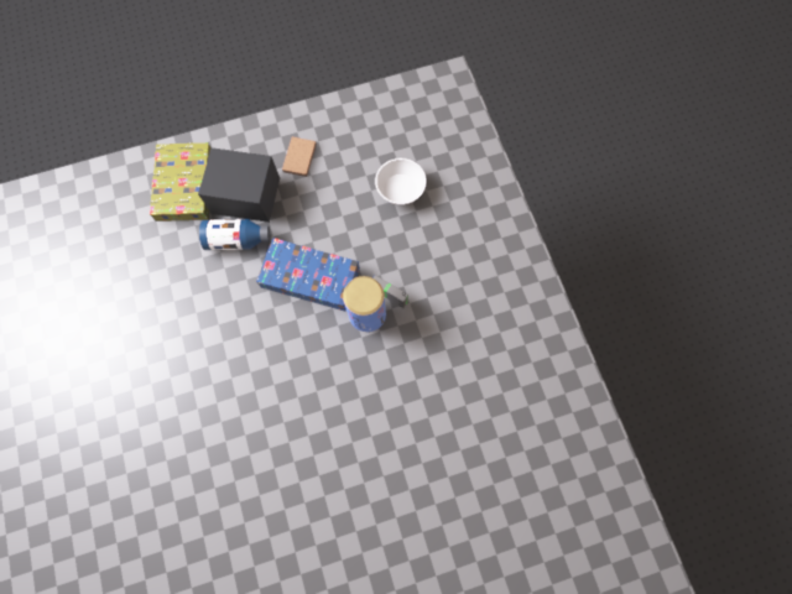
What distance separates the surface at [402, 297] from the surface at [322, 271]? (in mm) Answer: 152
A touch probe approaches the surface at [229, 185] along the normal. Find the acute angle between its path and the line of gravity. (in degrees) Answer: 0
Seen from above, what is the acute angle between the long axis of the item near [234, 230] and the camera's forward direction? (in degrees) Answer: 90
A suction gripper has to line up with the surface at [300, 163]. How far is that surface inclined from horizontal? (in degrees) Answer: 0
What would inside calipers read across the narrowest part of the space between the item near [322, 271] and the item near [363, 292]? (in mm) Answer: 7
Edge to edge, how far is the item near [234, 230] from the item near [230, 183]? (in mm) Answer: 13
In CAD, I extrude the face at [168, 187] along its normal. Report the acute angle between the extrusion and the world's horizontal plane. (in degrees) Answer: 90
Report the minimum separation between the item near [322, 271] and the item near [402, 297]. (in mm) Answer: 32
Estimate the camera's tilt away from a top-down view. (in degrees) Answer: 17
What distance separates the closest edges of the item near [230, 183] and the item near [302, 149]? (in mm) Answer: 12
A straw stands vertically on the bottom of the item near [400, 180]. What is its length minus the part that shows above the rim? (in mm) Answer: 32
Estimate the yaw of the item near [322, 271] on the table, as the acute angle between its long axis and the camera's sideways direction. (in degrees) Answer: 16
